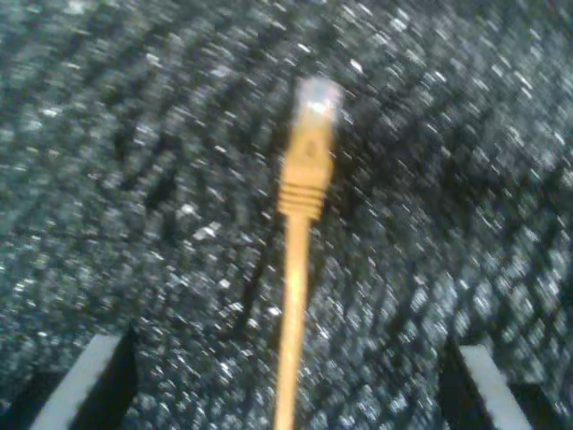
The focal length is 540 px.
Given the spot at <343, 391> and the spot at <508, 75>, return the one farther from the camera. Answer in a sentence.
The spot at <343, 391> is more distant.

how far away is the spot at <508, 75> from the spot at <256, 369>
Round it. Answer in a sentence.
It's about 5 in.

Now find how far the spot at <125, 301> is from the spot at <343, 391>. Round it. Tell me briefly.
~3 in

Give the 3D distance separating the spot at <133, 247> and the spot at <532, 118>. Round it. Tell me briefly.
5 in or so.

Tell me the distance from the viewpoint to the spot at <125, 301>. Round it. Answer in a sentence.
The depth is 7 in.

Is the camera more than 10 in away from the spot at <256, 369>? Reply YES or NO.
NO.

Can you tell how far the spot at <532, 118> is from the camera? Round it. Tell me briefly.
About 6 in from the camera.

